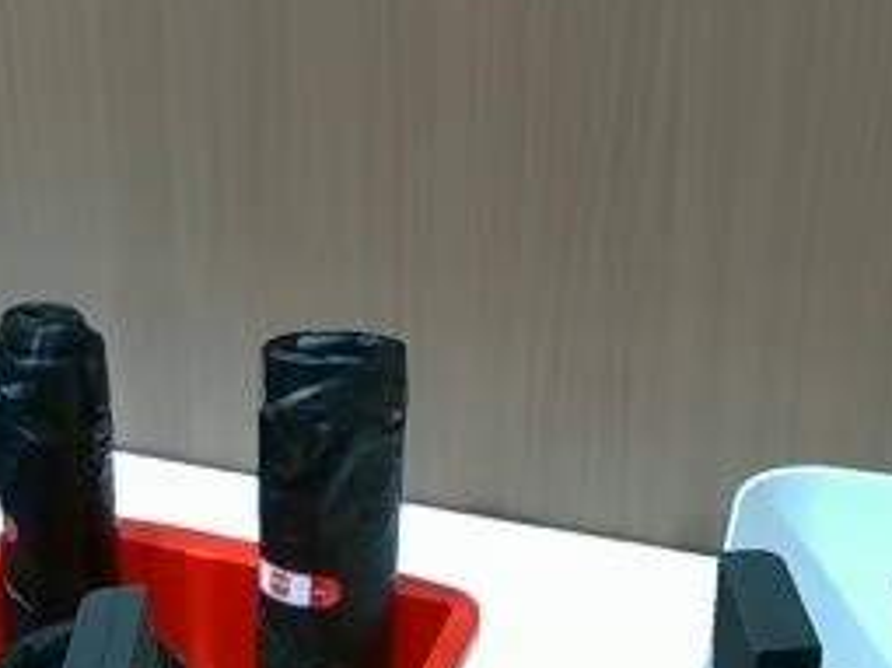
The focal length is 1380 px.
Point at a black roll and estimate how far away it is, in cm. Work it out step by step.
Location: (334, 386)
Edges: (261, 582), (394, 584)
Apparent size = sqrt((394 - 261)^2 + (584 - 582)^2) = 133 px
Actual size: about 4.2 cm
Depth = focal length * actual size / apparent size = 1380 * 4.2 / 133 = 43.6 cm
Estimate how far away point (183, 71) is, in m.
0.629
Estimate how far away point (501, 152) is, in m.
0.595
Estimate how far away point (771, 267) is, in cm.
57.5
